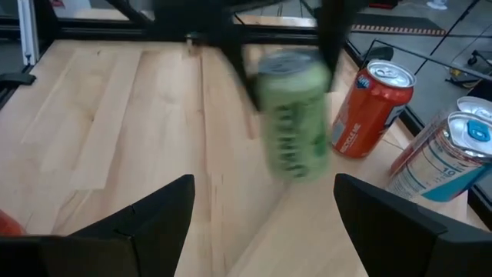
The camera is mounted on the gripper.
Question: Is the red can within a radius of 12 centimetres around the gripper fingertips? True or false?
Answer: false

